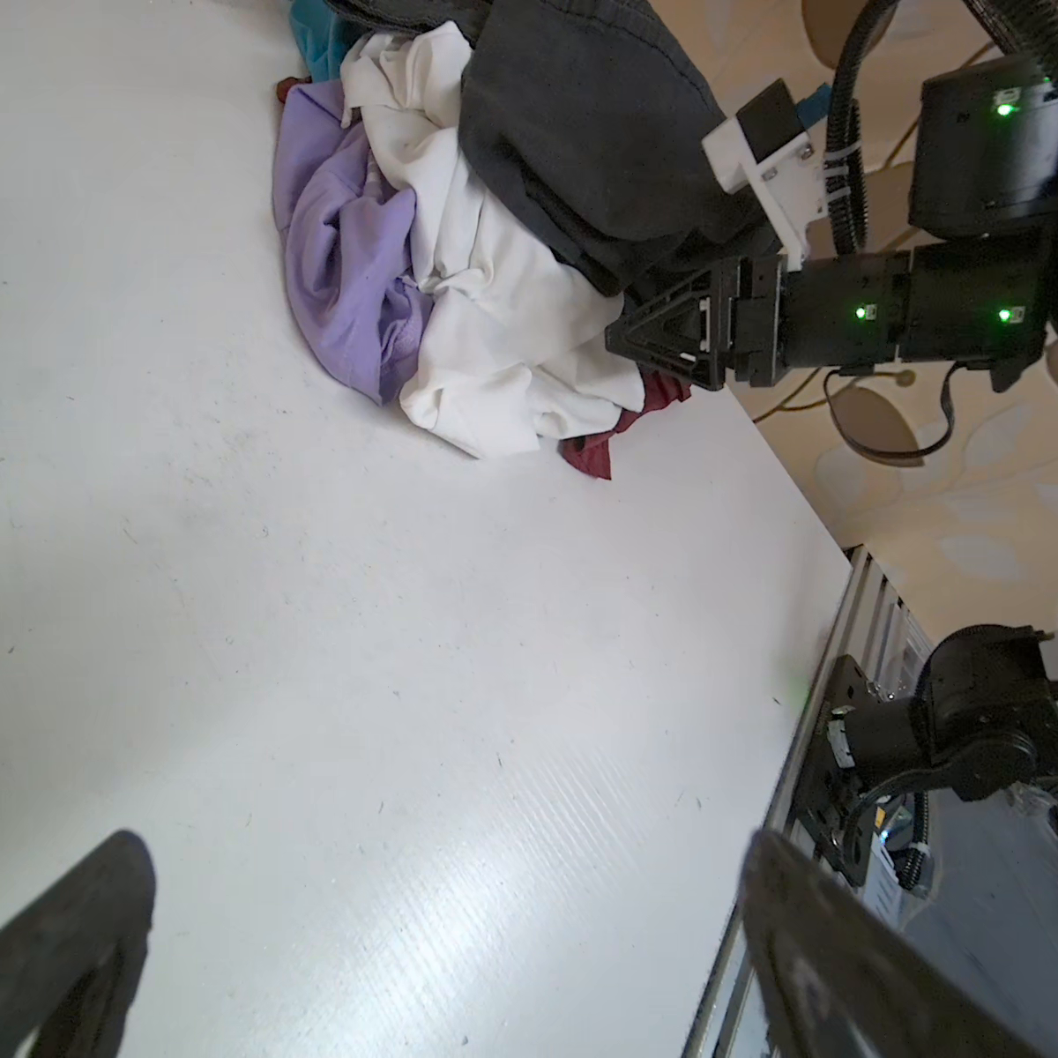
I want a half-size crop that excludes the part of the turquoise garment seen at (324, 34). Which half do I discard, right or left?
left

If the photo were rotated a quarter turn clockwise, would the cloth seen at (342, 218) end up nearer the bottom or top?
top

